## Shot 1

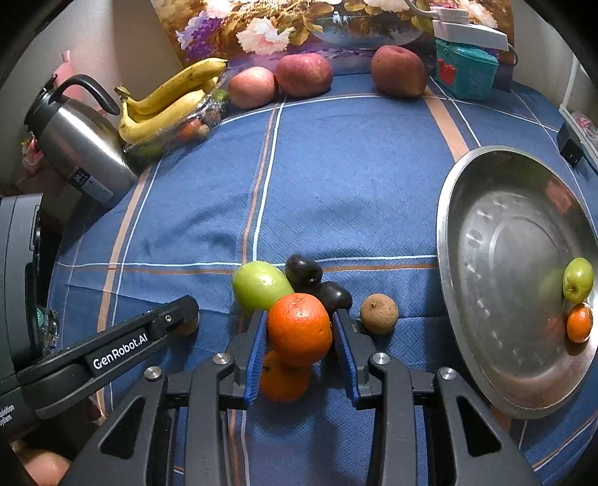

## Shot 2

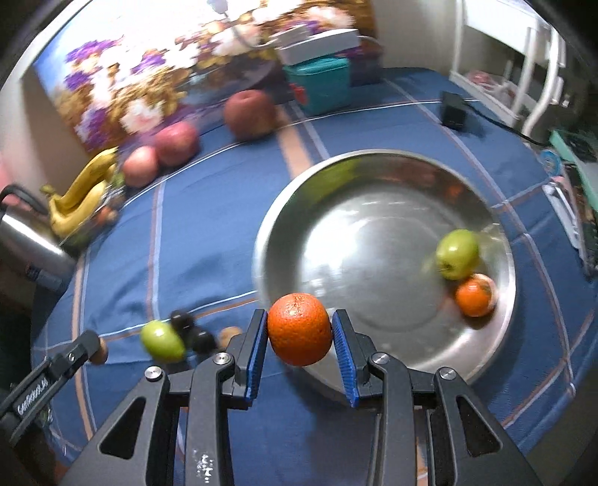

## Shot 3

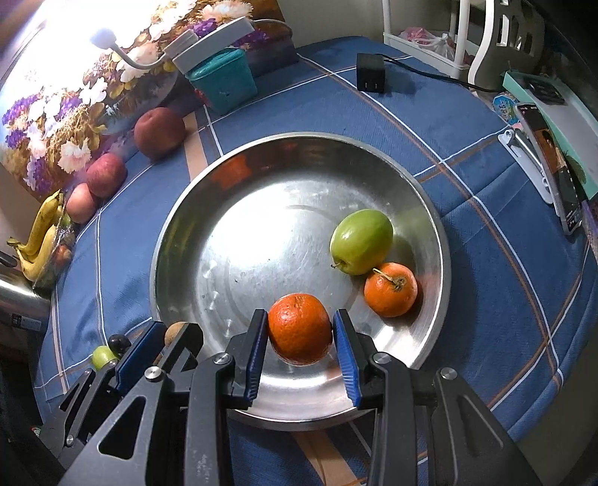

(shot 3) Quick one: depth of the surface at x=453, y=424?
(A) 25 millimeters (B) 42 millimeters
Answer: B
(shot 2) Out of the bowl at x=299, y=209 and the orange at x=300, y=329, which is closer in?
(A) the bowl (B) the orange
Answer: B
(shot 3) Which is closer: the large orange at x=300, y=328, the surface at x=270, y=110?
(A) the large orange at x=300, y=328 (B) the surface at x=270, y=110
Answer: A
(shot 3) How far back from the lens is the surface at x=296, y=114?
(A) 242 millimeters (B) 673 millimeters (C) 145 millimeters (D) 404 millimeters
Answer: A
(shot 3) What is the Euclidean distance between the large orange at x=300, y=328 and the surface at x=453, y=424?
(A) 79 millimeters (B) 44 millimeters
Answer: A
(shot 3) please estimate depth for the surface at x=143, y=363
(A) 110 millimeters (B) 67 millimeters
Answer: A
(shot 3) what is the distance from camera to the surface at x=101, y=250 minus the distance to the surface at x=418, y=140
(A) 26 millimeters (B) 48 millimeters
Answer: B
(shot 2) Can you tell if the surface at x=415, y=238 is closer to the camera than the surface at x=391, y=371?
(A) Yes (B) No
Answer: B
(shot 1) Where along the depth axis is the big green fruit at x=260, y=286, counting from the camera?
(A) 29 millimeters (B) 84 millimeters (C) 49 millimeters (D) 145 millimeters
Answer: D
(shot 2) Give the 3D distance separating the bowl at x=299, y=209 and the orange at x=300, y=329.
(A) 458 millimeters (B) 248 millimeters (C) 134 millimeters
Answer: C
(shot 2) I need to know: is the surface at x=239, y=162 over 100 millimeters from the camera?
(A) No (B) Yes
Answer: B
